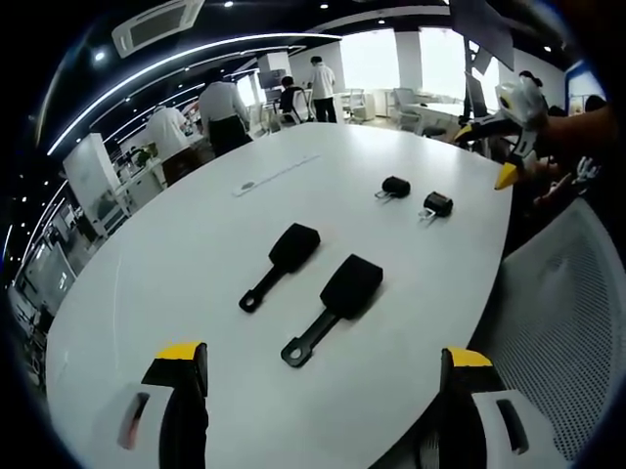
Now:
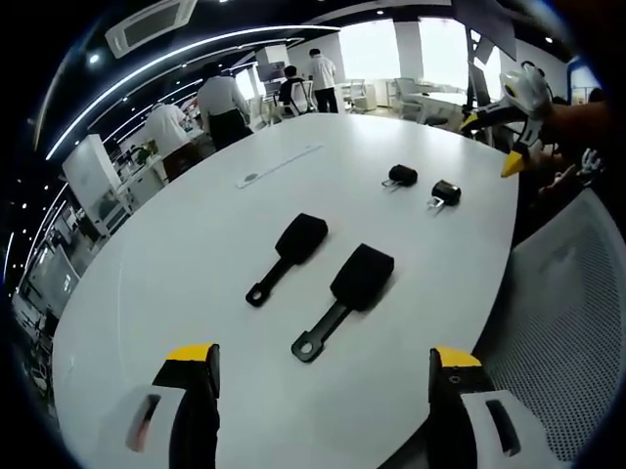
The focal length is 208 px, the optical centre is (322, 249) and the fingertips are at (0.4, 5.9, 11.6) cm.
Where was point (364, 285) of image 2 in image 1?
[352, 294]
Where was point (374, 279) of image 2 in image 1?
[362, 289]
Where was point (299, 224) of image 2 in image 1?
[292, 233]
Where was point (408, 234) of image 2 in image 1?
[399, 245]
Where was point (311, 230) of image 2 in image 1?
[303, 239]
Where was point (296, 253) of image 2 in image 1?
[289, 262]
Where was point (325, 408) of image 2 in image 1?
[313, 413]
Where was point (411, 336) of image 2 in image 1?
[401, 345]
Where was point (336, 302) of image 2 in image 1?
[326, 310]
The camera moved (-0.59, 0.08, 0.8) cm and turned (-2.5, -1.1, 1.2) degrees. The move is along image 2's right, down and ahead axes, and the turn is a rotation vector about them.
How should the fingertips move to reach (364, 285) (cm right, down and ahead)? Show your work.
Match in image 1: (352, 294)
Lens distortion: small
Corrected for the turn = (352, 294) rotated by (2.5, 1.1, -1.2) degrees = (357, 284)
Shift in x = 357 − 364 = -7 px, too small to triangulate
Depth ≈ 22.9 cm
Right of the camera = (x − centre x) × depth / focal length = (364 − 322) × 22.9 / 208 = 4.6 cm
Down from the camera = (y − centre y) × depth / focal length = (285 − 249) × 22.9 / 208 = 4.0 cm
From the fingertips = (right, down, depth) − fingertips = (4.6, 4.0, 22.9) − (0.4, 5.9, 11.6) = (4.2, -1.9, 11.3) cm
Between the fingers? no
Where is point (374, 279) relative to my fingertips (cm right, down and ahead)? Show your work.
Match in image 1: (362, 289)
Lens distortion: small
Corrected for the turn = (362, 289) rotated by (2.5, 1.1, -1.2) degrees = (367, 279)
Shift in x = 367 − 374 = -7 px, too small to triangulate
Depth ≈ 23.0 cm
Right of the camera ≈ 5.8 cm
Down from the camera ≈ 3.5 cm
From the fingertips = (right, down, depth) − fingertips = (5.8, 3.5, 23.0) − (0.4, 5.9, 11.6) = (5.4, -2.4, 11.4) cm
Between the fingers? no
